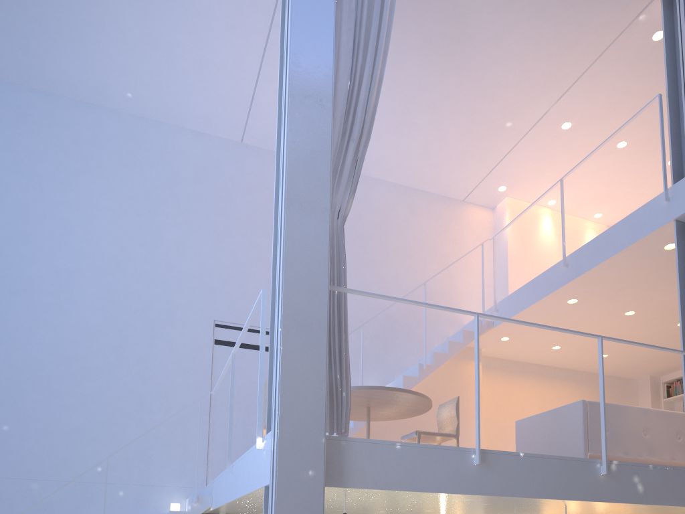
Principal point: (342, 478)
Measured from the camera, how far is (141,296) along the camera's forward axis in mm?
3379

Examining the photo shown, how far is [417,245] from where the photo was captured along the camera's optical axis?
13.5 feet

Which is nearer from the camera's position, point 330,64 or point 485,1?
point 330,64

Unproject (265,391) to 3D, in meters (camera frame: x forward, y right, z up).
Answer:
(2.56, -0.36, 0.40)

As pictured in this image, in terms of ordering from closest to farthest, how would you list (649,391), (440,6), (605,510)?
(605,510)
(440,6)
(649,391)

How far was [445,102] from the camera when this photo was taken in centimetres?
335

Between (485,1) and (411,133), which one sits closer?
(485,1)

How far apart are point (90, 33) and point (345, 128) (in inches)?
78.1

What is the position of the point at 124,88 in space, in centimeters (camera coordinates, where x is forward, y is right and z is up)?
(328, -130, 233)

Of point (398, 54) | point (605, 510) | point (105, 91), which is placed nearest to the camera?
point (605, 510)

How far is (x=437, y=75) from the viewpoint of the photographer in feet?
10.4

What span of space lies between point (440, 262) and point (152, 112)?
2.17 metres

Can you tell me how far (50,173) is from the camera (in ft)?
10.7

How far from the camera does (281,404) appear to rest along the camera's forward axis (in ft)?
5.34

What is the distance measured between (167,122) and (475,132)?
1.99 meters

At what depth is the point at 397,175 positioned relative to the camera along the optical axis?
4012 mm

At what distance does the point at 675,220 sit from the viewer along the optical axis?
2.52 m

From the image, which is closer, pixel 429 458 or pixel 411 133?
pixel 429 458

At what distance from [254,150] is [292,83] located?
225cm

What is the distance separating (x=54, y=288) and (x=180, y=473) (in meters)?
1.29

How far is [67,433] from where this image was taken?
3155 mm

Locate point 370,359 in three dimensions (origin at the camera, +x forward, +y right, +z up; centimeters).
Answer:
(387, 20, 84)

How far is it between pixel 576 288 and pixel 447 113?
4.55ft
